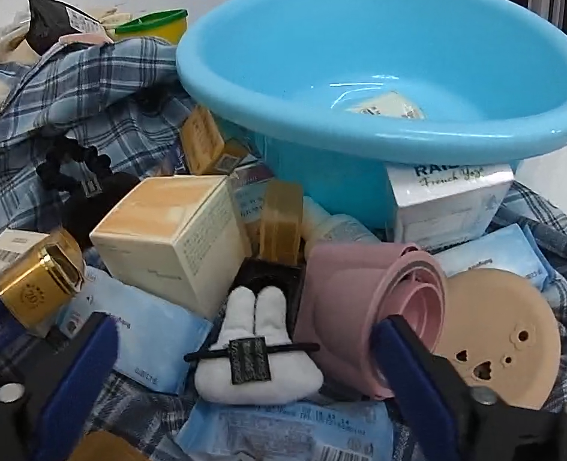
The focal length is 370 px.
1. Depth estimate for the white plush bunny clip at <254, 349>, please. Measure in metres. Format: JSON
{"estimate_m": 0.130}
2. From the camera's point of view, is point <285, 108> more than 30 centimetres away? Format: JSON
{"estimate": false}
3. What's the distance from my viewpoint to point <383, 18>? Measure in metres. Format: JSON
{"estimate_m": 0.330}
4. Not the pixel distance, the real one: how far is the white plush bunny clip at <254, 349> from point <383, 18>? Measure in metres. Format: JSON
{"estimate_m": 0.350}
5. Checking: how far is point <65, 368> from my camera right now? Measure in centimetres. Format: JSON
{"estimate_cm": 7.5}
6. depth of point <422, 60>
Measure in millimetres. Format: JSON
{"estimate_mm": 339}
